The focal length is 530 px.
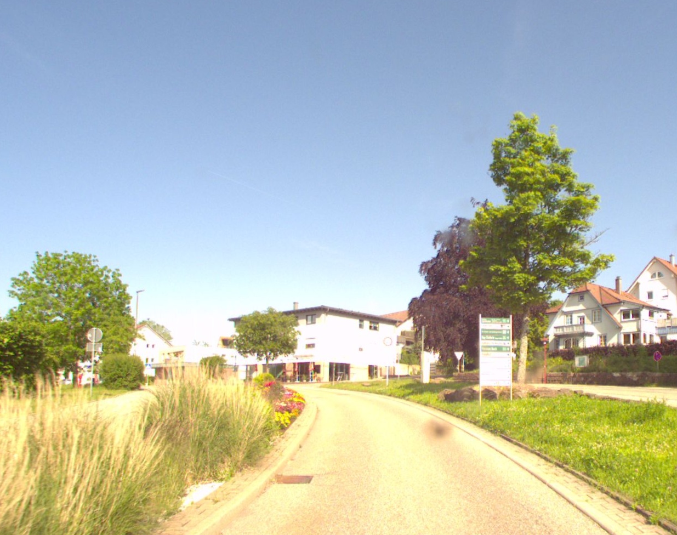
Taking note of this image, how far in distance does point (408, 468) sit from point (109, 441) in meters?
4.50

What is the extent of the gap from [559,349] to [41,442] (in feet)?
199

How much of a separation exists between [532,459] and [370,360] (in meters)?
62.4

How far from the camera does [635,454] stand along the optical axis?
588 cm

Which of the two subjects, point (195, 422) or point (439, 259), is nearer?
point (195, 422)

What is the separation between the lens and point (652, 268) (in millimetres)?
67102

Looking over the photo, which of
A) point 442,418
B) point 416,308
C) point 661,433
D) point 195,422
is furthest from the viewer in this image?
point 416,308

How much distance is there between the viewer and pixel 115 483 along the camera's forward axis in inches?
154

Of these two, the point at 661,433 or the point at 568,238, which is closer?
the point at 661,433

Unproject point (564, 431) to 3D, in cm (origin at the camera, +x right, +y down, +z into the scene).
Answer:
(408, 287, 877)

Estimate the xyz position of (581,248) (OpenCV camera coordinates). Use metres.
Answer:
(8.40, -0.72, 17.54)

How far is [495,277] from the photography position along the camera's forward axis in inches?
703

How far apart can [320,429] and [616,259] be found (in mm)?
11658

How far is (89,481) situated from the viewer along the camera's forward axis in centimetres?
376

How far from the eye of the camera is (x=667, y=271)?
6517cm

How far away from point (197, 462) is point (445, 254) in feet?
172

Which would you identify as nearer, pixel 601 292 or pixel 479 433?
pixel 479 433

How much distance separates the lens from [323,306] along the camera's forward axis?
64331 millimetres

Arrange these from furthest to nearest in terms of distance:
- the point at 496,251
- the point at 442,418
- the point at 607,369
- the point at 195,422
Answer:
the point at 607,369 > the point at 496,251 > the point at 442,418 > the point at 195,422

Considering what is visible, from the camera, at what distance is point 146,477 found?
159 inches

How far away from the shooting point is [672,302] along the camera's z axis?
63.8 meters

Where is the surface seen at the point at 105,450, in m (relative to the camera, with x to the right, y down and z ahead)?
(-1.62, 1.30, 3.94)

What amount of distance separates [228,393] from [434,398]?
1364cm
